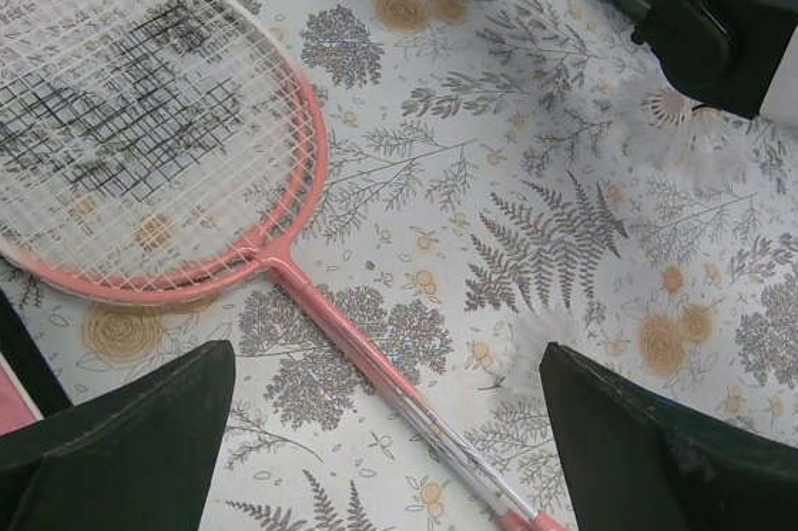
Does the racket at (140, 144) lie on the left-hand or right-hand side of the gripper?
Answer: left
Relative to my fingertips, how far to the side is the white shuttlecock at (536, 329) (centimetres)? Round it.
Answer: 10 centimetres to the right
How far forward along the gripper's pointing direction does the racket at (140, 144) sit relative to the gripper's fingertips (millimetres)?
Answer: ~185 millimetres
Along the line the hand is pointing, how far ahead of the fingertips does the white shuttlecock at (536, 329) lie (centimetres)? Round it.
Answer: ~14 centimetres
